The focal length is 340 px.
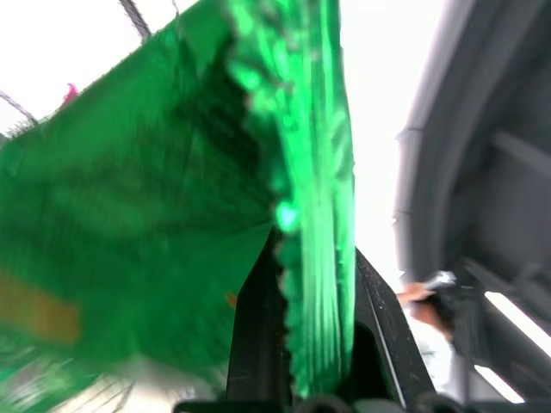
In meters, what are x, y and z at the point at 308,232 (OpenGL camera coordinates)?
(0.006, -0.004, -0.060)

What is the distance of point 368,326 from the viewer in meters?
0.063

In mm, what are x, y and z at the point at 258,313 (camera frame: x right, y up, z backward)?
(-3, -20, -64)

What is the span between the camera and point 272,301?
66 millimetres

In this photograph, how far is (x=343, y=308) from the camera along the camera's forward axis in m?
0.065

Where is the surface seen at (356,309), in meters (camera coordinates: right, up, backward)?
(0.016, -0.020, -0.067)

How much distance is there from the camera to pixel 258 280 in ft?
0.231

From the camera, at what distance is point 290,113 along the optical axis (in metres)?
0.059

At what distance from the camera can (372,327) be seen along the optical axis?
6.3 cm

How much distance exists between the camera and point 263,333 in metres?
0.061

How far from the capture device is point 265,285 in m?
0.069

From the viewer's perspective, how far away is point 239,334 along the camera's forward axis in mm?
62
